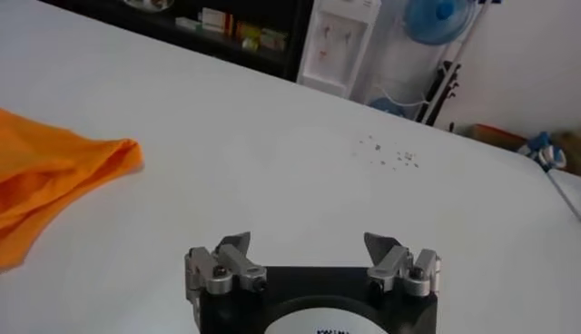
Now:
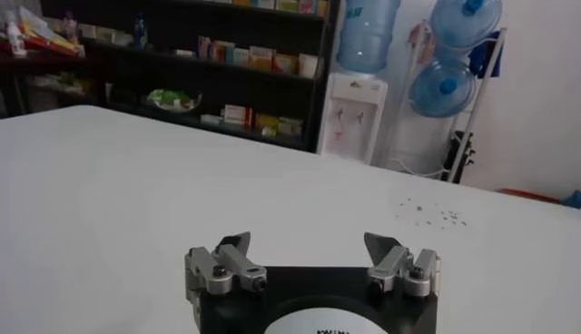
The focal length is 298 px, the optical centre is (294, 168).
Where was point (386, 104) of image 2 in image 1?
[376, 25]
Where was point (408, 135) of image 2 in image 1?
[396, 61]
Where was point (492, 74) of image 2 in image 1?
[493, 1]
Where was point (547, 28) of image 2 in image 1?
out of view
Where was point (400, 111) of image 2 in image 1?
[391, 33]
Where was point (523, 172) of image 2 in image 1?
[500, 109]
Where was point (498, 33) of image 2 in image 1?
out of view
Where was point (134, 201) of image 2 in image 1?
[89, 123]
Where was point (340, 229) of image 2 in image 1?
[297, 164]
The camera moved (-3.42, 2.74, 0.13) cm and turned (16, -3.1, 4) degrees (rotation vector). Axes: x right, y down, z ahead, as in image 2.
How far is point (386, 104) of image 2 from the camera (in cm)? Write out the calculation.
Match in image 1: (376, 25)
Lens distortion: small
Without the rotation = (376, 25) rotated by (-16, 3.1, -4) degrees = (379, 111)
Parallax in x = 379 - 386 = -7 px, too small to triangulate
Depth: about 181.4 cm
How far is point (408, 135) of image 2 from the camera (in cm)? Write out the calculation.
Match in image 1: (396, 61)
Lens distortion: small
Without the rotation = (396, 61) rotated by (-16, 3.1, -4) degrees = (403, 140)
Parallax in x = 403 - 408 = -5 px, too small to triangulate
Depth: about 185.4 cm
